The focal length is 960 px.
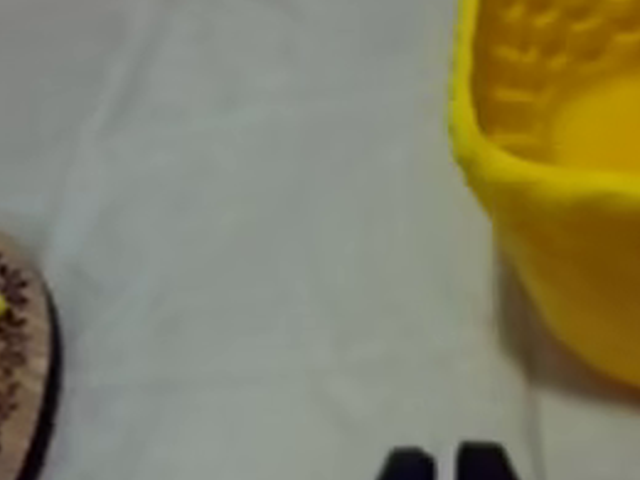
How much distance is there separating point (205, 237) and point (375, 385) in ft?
0.420

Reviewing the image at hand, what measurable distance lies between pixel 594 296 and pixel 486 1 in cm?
12.3

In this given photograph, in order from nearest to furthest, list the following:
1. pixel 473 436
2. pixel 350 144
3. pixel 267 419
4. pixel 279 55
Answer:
pixel 473 436, pixel 267 419, pixel 350 144, pixel 279 55

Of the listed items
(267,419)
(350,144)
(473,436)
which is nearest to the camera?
(473,436)

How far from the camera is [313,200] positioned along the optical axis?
1.417ft

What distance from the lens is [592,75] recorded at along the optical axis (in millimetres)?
416

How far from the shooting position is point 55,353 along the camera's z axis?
1.330ft

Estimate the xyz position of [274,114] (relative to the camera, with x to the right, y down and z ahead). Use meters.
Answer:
(-0.024, -0.065, 0.494)

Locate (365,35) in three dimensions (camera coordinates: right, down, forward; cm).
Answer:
(2.4, -11.4, 52.9)

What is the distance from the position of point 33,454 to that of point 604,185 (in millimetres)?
251

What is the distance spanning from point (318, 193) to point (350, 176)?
0.017 m

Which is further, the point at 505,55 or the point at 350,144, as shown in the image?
the point at 350,144

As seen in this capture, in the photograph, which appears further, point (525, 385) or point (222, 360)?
point (222, 360)

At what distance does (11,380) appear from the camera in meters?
0.386

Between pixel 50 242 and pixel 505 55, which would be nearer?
pixel 505 55

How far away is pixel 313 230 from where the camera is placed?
1.370 feet

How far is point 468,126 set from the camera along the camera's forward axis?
0.260 meters

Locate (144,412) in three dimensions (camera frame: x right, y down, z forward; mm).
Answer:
(-70, 66, 367)

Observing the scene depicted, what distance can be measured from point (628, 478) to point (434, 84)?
0.811 feet

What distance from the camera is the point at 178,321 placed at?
1.311 ft

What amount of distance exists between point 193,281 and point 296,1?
0.237 metres

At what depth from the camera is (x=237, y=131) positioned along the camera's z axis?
0.492m

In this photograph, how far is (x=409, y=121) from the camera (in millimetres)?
456
